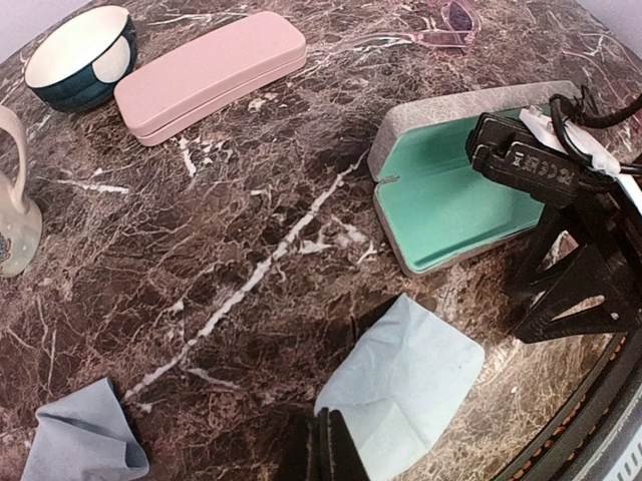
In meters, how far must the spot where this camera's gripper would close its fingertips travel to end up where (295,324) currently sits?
0.12

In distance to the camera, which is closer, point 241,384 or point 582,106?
point 582,106

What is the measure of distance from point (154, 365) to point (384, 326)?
14.7 cm

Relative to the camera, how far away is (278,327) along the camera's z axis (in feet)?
0.68

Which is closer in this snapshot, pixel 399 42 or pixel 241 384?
pixel 241 384

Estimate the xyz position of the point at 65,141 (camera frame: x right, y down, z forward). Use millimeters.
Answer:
(-232, -94, 257)

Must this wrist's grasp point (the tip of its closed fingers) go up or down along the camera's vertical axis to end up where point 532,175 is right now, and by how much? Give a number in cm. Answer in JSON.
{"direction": "up", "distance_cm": 8.2}

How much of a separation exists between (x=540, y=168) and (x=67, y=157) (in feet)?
1.14

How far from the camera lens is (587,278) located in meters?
0.13

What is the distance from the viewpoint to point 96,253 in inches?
8.73

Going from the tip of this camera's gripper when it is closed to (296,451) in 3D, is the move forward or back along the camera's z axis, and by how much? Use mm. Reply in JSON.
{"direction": "back", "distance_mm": 23}

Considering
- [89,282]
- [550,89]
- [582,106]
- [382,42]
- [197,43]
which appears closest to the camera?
[582,106]

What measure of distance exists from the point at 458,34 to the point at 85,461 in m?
0.50

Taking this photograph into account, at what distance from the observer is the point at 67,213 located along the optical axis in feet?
0.76

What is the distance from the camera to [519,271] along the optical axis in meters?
0.19

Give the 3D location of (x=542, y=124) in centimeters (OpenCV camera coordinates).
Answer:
(9.8, -5.0, 11.9)

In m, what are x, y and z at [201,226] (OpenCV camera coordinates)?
(-0.076, -0.010, 0.228)

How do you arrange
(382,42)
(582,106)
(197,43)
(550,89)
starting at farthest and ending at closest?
1. (382,42)
2. (197,43)
3. (550,89)
4. (582,106)

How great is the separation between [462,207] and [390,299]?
86mm

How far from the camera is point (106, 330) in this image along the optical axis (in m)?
0.20

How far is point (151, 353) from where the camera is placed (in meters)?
0.20

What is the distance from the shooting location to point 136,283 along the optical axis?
0.704ft

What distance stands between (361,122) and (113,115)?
0.22 metres

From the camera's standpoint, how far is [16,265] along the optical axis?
20.5cm

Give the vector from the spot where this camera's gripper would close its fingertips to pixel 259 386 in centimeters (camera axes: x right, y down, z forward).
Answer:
(-3.4, 3.3, 10.2)

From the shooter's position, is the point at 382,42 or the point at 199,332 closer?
the point at 199,332

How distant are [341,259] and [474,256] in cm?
9.4
